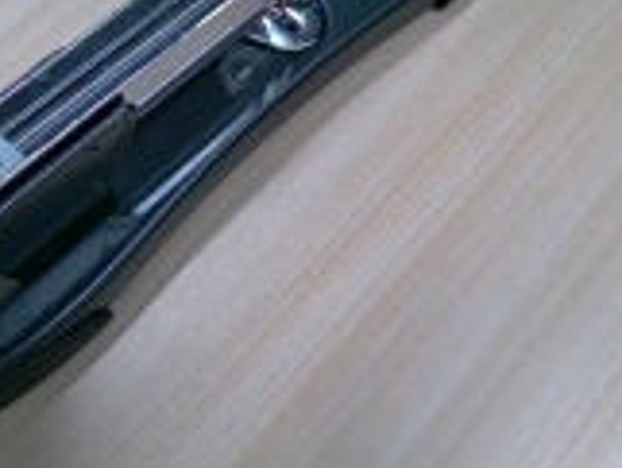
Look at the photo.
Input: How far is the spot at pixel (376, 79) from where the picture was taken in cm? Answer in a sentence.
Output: Its depth is about 23.5 centimeters.
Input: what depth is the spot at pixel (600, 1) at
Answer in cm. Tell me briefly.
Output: Estimated at 25.9 centimeters.
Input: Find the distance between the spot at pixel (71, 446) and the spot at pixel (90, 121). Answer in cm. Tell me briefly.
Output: Straight line: 7.0 centimeters.
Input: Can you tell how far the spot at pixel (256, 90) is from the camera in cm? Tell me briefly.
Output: Approximately 21.0 centimeters.
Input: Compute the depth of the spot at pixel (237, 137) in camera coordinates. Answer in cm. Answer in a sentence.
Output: I'd estimate 20.5 centimeters.
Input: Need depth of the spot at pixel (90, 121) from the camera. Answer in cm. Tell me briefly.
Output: Somewhere near 16.8 centimeters.
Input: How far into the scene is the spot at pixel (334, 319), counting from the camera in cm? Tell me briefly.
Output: 20.0 centimeters, roughly.
